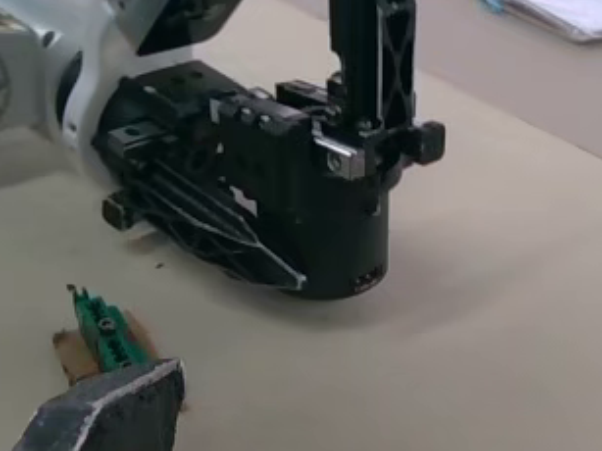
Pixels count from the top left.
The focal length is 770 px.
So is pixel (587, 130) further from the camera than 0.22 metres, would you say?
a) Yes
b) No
a
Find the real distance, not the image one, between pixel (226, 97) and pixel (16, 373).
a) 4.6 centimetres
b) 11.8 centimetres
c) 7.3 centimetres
b
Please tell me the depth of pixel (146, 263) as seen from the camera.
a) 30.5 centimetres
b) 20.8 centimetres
a
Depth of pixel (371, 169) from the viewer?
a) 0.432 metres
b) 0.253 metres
b
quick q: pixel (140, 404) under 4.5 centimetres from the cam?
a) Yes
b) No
b
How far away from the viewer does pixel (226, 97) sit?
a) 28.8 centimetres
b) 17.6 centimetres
a
